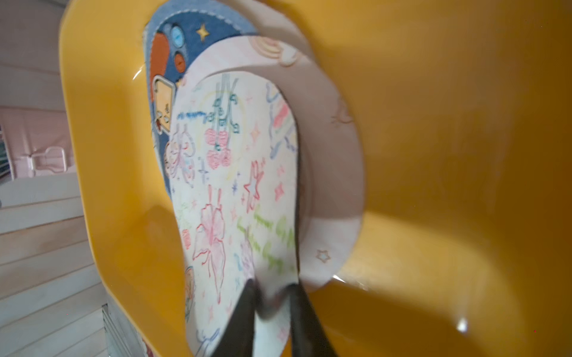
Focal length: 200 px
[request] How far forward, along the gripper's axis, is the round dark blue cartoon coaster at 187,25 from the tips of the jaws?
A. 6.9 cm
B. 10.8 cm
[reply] B. 10.8 cm
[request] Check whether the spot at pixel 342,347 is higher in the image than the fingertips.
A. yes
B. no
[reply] B. no
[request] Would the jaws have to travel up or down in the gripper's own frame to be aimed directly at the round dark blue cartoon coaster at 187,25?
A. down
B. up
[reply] B. up
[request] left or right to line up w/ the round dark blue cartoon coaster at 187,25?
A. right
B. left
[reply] B. left
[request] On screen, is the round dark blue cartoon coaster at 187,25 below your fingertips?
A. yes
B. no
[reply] B. no
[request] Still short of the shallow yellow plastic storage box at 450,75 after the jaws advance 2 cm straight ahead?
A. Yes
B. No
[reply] A. Yes
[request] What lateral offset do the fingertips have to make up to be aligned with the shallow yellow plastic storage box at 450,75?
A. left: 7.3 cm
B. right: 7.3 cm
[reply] B. right: 7.3 cm
